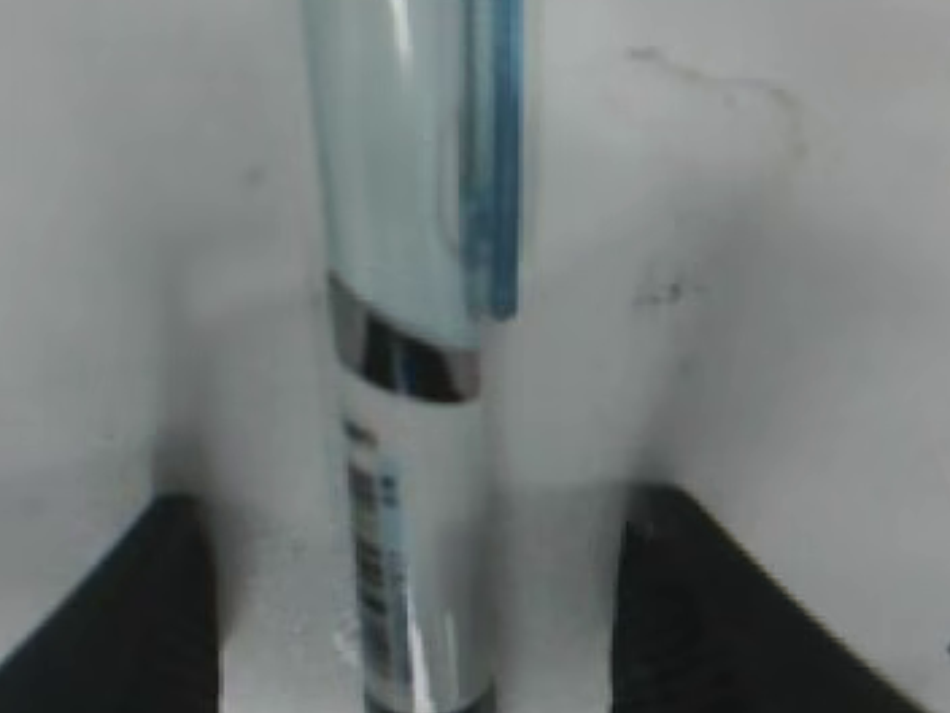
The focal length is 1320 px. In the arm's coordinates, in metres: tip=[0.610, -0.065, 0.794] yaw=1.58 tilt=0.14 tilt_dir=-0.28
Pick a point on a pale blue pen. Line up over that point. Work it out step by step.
Pale blue pen: pixel (403, 309)
Where the gripper would land: (407, 530)
Error right in the picture: about -0.001 m
Error up in the picture: about 0.030 m
Picture right, in the arm's axes = (cos(yaw), sin(yaw)) = (cos(1.58), sin(1.58)) = (-0.009, 1.000)
Picture up, in the arm's axes = (-sin(yaw), cos(yaw)) = (-1.000, -0.009)
Move = error right * picture right + error up * picture up = -0.001 * (-0.009, 1.000) + 0.030 * (-1.000, -0.009) = (-0.030, -0.001) m
Goal = tip + move = (0.610, -0.065) + (-0.030, -0.001) = (0.580, -0.066) m
Length of the move = sqrt((-0.030)^2 + (-0.001)^2) = 0.030 m
Lined up to begin with (within 0.02 m)? 0.030 >= 0.02, so no
